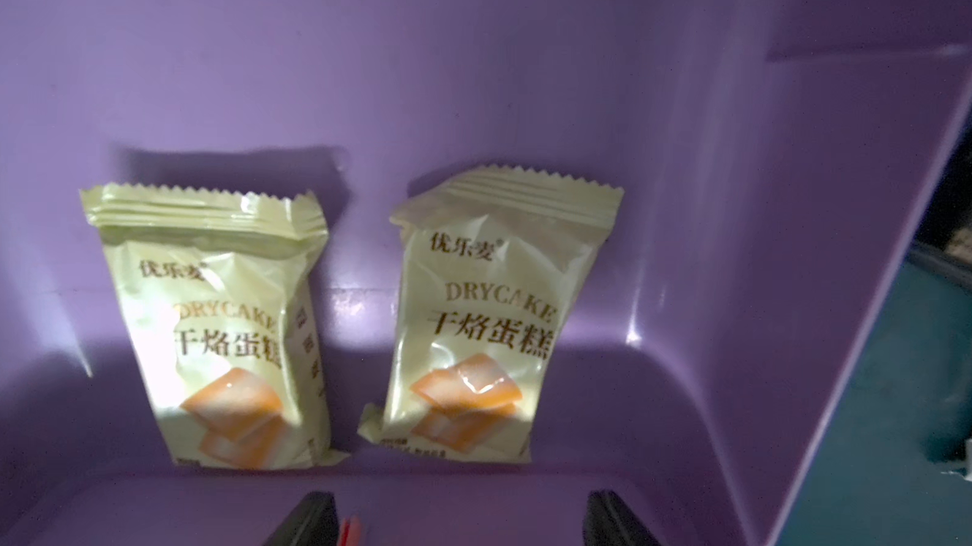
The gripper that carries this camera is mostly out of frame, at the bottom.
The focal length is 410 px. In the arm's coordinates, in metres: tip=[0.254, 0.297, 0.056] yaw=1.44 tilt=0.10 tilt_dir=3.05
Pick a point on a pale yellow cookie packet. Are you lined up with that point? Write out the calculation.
Pale yellow cookie packet: at (506, 232)
Going straight down, the gripper lands at: (448, 453)
Gap right in the image ≈ 0.014 m
Gap up in the image ≈ 0.058 m
Image right, in the arm's axes = (cos(yaw), sin(yaw)) = (cos(1.44), sin(1.44)) = (0.130, 0.991)
Image up, in the arm's axes = (-sin(yaw), cos(yaw)) = (-0.991, 0.130)
Move = gap right × image right + gap up × image up = 0.014 × (0.130, 0.991) + 0.058 × (-0.991, 0.130) = (-0.056, 0.021) m
New position = tip + move = (0.254, 0.297) + (-0.056, 0.021) = (0.198, 0.318) m
Distance to move = √((-0.056)² + 0.021²) = 0.060 m
Lined up (within 0.02 m)? 0.060 ≥ 0.02, so no
